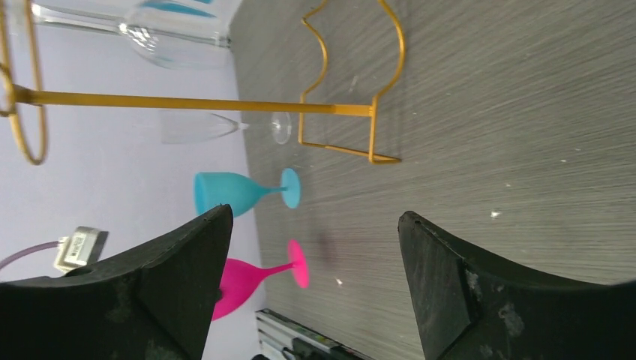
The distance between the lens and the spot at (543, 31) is 24.0 cm.
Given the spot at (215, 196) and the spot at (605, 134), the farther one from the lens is the spot at (215, 196).
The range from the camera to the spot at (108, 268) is 7.9 cm.
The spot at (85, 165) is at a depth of 68.0 cm.
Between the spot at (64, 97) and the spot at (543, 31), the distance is 37.4 cm.
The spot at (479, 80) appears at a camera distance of 28.5 cm.
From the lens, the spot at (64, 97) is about 25.5 cm away.
